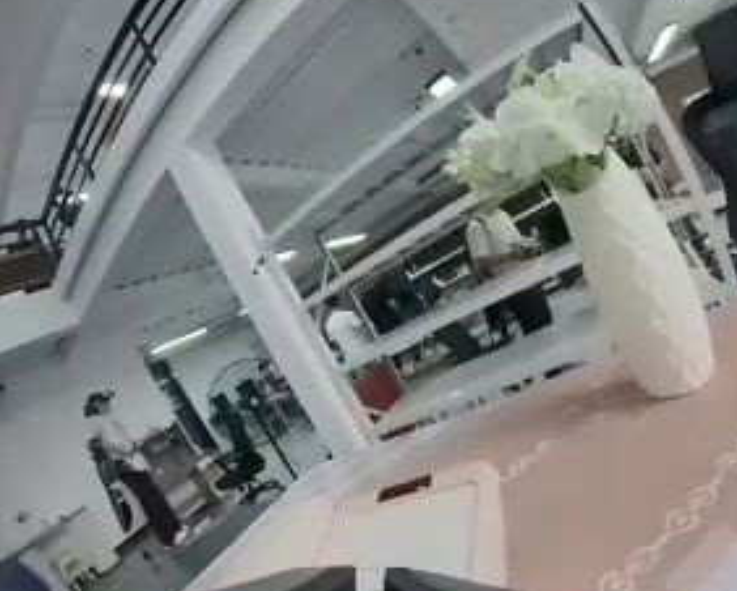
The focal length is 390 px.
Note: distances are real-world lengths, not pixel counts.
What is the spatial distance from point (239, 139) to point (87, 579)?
177.76 inches

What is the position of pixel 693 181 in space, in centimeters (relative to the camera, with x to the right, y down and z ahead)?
(115.3, -45.7, 119.4)

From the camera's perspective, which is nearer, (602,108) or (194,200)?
(602,108)

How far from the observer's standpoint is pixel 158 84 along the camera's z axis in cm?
207.2

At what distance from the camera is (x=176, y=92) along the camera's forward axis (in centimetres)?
213.3

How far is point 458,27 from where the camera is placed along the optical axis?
2.725 m

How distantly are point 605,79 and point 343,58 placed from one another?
293.0cm

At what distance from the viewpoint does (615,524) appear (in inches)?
6.99

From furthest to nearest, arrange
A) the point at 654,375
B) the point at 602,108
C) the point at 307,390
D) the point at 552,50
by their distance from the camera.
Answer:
the point at 307,390 > the point at 552,50 > the point at 654,375 > the point at 602,108

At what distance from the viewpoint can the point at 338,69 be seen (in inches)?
109.26

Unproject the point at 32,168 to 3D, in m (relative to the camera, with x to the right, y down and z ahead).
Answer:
(-5.073, -2.164, 5.006)

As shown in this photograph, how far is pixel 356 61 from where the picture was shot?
2.784 meters

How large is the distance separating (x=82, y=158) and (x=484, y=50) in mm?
3565

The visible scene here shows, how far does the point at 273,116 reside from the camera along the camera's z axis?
2.938 metres

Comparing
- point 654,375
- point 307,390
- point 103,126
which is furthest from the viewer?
point 103,126

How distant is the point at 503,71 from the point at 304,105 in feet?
6.134

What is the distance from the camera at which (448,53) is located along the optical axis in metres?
3.100

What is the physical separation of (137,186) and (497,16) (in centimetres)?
290.7

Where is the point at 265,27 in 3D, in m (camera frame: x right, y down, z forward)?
(-0.492, -1.328, 1.788)

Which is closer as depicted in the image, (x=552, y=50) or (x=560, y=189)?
(x=560, y=189)

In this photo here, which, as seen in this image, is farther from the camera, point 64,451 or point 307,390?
point 64,451

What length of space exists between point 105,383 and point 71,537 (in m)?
1.847

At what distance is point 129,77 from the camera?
9.029 feet
